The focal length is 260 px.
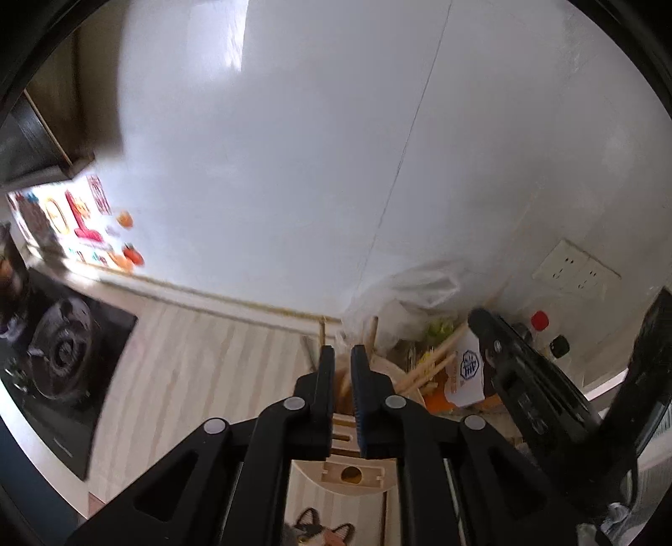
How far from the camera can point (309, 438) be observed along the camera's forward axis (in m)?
0.07

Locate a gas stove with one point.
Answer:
(58, 357)

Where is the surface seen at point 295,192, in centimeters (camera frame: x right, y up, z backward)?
(-5.1, 10.7, -28.0)

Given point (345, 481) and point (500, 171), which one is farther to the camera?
point (500, 171)

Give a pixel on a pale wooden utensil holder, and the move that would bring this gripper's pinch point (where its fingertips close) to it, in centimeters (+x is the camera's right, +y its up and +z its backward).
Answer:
(357, 474), offset (1.7, -14.3, -6.3)

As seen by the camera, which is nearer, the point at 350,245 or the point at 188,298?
the point at 350,245

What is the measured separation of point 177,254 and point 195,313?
0.471 ft

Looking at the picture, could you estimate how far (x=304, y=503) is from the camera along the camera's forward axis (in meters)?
0.30

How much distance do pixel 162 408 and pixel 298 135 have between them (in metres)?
0.47

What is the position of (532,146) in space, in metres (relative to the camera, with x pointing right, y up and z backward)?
(0.206, 0.149, -0.187)

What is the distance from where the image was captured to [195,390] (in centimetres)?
37.7

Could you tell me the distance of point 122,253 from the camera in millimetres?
391

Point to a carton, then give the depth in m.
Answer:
[466, 370], 0.313 m

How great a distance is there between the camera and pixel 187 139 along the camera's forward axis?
224 mm

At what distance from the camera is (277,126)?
0.22 metres

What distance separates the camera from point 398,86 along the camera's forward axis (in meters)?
0.17

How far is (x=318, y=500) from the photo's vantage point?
0.30 metres

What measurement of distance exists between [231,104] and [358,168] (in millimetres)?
153

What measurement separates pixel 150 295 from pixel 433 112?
60.9 cm

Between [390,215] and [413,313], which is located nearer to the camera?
[390,215]
